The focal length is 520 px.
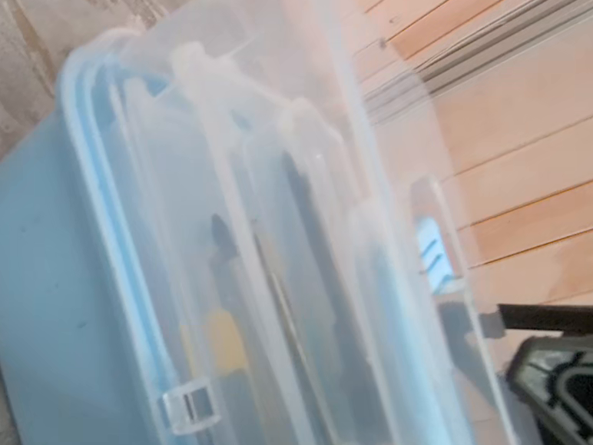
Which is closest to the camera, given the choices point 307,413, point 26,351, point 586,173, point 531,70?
point 307,413

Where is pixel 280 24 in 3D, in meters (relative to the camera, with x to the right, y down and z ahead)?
(-0.005, -0.034, 0.110)

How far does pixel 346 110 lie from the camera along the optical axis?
106 millimetres

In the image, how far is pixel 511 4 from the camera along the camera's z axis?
2.679 ft

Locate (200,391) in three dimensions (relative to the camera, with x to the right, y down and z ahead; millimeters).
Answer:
(-20, 33, 105)

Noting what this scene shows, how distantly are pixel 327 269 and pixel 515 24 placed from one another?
2.627 feet

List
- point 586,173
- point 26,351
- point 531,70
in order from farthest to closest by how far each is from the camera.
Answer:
point 531,70 > point 586,173 > point 26,351

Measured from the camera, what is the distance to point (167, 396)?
0.104 m

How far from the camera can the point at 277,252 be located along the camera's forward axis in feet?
0.343

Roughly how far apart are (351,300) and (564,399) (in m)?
0.114

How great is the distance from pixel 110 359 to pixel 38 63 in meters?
0.164

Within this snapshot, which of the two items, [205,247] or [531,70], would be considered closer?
[205,247]

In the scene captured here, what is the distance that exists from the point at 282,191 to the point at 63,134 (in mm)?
54

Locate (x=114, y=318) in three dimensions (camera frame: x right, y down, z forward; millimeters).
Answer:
(-42, 21, 113)

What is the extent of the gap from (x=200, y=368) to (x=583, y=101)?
78.6 centimetres

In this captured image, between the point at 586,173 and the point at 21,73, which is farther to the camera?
the point at 586,173

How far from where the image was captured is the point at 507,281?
2.498 ft

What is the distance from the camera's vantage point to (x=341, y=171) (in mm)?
105

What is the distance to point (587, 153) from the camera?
0.768m

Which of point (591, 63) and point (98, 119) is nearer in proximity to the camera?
point (98, 119)

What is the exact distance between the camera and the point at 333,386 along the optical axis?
10.1 cm

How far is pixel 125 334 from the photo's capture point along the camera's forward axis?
0.108m

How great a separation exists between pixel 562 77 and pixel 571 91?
0.074 feet
